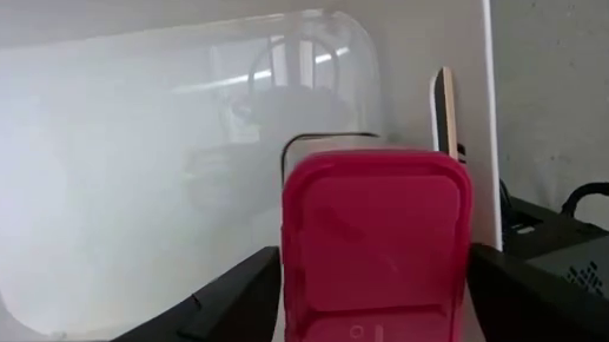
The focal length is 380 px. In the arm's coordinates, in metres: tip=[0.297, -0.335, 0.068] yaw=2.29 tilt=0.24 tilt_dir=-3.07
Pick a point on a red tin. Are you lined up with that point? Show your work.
Red tin: at (377, 268)
Spot straight below the gripper: (371, 260)
Gap right in the image ≈ -0.003 m
Gap up in the image ≈ 0.004 m
Image right, in the arm's axes = (cos(yaw), sin(yaw)) = (cos(2.29), sin(2.29)) = (-0.659, 0.752)
Image up, in the arm's axes = (-sin(yaw), cos(yaw)) = (-0.752, -0.659)
Move = gap right * image right + gap up * image up = -0.003 * (-0.659, 0.752) + 0.004 * (-0.752, -0.659) = (-0.001, -0.005) m
New position = tip + move = (0.297, -0.335) + (-0.001, -0.005) = (0.296, -0.340) m
Length of the move = sqrt((-0.001)^2 + (-0.005)^2) = 0.005 m
Lined up (within 0.02 m)? 0.005 < 0.02, so yes
